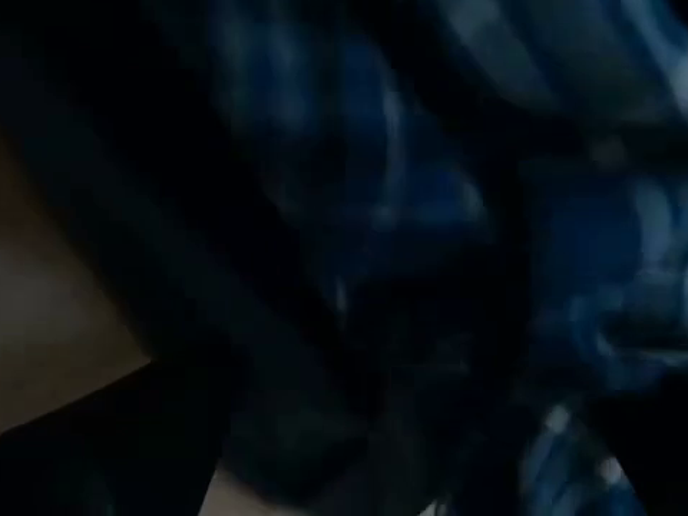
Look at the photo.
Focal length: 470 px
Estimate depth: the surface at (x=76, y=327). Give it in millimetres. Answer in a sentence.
The distance between the lens and the surface at (x=76, y=327) is 118 mm.
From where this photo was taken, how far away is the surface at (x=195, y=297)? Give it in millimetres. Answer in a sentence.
In this image, the depth of the surface at (x=195, y=297) is roughly 117 mm.
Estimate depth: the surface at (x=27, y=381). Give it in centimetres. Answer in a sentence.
The surface at (x=27, y=381) sits 11.0 cm from the camera.
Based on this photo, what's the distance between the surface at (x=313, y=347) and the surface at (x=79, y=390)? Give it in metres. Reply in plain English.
Straight-line distance, the surface at (x=313, y=347) to the surface at (x=79, y=390): 0.058 m.
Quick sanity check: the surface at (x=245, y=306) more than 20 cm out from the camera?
No.
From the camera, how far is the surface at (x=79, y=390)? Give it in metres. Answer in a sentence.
Measured from the camera, the surface at (x=79, y=390) is 0.118 m away.
